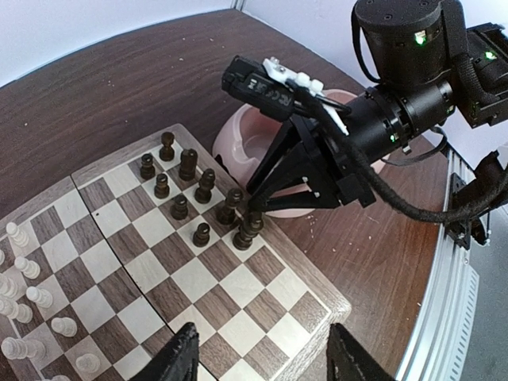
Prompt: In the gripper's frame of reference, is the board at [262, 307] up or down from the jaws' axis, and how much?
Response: down 3.7 inches

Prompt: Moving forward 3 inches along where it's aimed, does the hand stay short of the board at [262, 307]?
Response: yes

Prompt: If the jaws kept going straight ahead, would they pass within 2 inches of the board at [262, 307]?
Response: no

